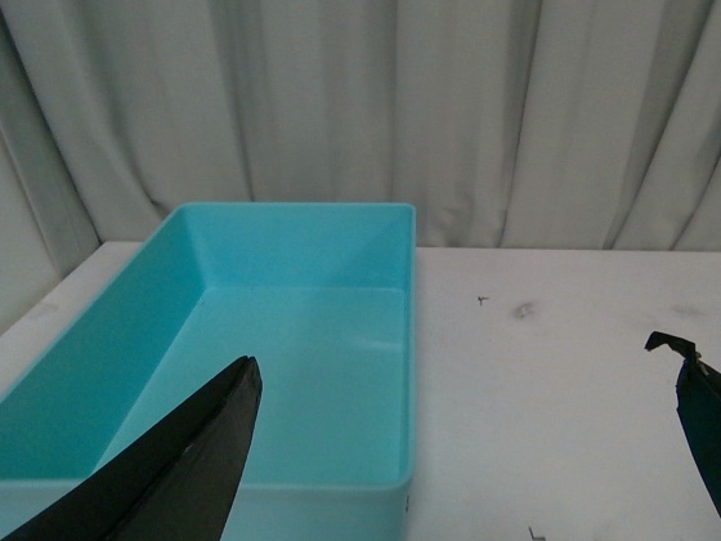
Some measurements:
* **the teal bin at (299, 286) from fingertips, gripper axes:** left 5 inches; down 9 inches; forward 14 inches
